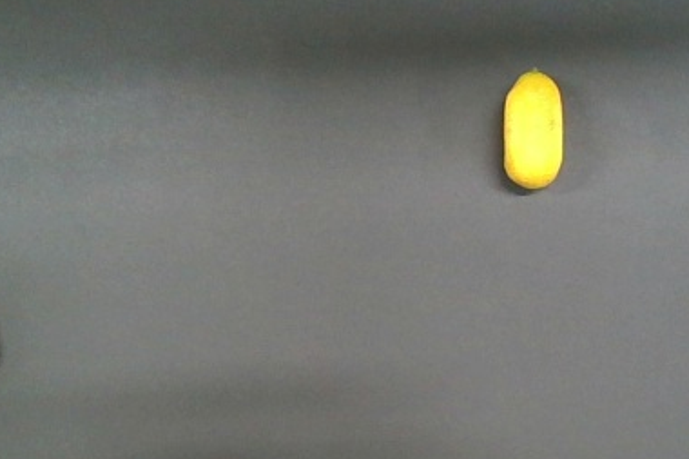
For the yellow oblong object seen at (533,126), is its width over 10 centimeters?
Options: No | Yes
No
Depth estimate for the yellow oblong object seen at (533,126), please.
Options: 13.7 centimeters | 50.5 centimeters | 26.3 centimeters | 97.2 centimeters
50.5 centimeters
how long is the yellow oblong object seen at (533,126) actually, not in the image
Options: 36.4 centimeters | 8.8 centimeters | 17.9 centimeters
8.8 centimeters
